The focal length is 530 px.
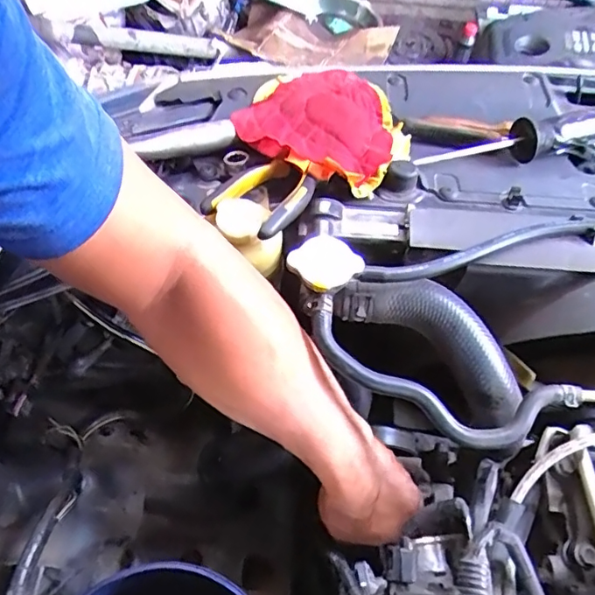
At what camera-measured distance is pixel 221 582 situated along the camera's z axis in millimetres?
428

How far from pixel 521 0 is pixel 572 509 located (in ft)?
7.42

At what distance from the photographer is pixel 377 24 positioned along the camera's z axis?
6.510 feet

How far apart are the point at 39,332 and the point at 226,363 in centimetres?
25.6

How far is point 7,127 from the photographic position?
246 mm

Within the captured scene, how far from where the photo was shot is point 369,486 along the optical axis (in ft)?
1.40

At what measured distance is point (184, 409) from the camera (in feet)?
2.07

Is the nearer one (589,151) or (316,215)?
(316,215)

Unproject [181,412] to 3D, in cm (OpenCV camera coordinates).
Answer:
(-13.8, 13.7, 63.1)

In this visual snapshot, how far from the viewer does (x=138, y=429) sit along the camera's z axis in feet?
1.93

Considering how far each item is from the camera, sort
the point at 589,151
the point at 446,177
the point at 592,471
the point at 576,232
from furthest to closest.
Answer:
the point at 589,151, the point at 446,177, the point at 576,232, the point at 592,471

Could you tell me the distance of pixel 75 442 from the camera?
1.784 feet

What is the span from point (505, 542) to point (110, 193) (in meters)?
0.33

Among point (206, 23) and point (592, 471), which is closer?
point (592, 471)

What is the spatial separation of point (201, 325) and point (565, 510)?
0.30 metres

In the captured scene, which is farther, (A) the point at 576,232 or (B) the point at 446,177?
(B) the point at 446,177

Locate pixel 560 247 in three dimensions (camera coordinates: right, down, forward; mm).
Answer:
(225, -43, 453)

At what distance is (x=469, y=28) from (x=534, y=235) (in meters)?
1.80

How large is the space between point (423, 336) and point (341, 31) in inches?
74.76

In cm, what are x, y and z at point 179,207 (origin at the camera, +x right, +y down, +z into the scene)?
(-8.1, -6.1, 36.2)

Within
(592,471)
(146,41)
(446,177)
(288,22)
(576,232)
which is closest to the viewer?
(592,471)

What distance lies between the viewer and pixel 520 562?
1.140ft

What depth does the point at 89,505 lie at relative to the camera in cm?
52.2
